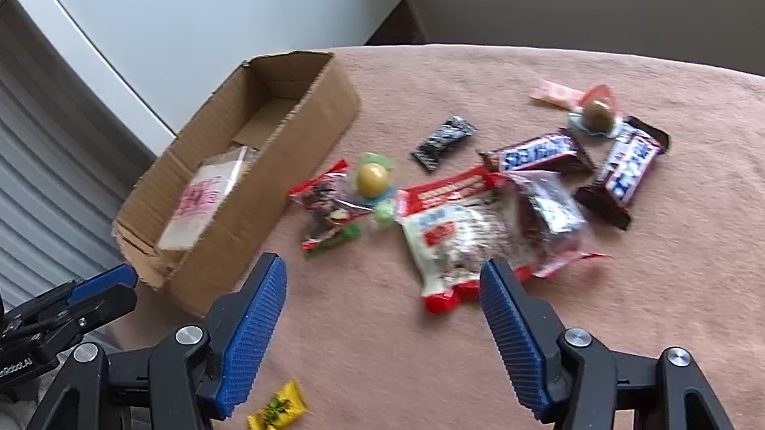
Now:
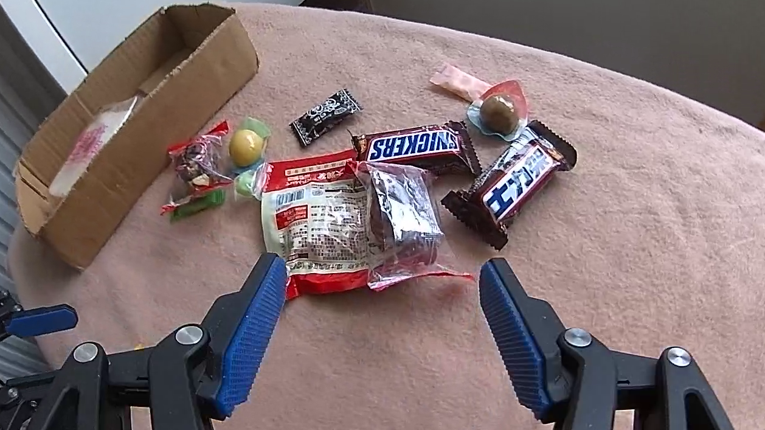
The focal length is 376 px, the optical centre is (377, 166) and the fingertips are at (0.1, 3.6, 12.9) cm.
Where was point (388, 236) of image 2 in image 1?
[543, 232]
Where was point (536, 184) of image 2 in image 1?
[645, 169]
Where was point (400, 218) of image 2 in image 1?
[552, 214]
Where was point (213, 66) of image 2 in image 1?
[323, 109]
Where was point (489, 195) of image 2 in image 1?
[611, 184]
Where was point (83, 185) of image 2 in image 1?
[210, 235]
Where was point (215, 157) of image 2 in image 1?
[345, 192]
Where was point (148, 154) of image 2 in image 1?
[269, 199]
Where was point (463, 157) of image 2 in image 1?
[579, 157]
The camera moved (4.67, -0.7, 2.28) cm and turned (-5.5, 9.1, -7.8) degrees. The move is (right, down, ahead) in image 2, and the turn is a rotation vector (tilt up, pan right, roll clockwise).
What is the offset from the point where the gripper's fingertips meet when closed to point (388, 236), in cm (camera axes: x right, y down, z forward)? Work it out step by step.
Match in image 1: (543, 232)
Lens distortion: too large to triangulate
Estimated depth ≈ 16.7 cm
Right of the camera = (x − centre x) × depth ÷ focal length = (388 − 377) × 16.7 ÷ 376 = 0.5 cm
Down from the camera = (y − centre y) × depth ÷ focal length = (236 − 166) × 16.7 ÷ 376 = 3.1 cm
From the fingertips = (right, down, depth) − fingertips = (0.5, 3.1, 16.7) − (0.1, 3.6, 12.9) = (0.4, -0.5, 3.8) cm
Would the fingertips close on that exact spot? no
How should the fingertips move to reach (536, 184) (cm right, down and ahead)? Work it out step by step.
Match in image 1: (645, 169)
Lens distortion: too large to triangulate
Estimated depth ≈ 18.6 cm
Right of the camera ≈ 8.4 cm
Down from the camera ≈ 1.0 cm
From the fingertips = (right, down, depth) − fingertips = (8.4, 1.0, 18.6) − (0.1, 3.6, 12.9) = (8.3, -2.6, 5.7) cm
Would the fingertips close on that exact spot? no
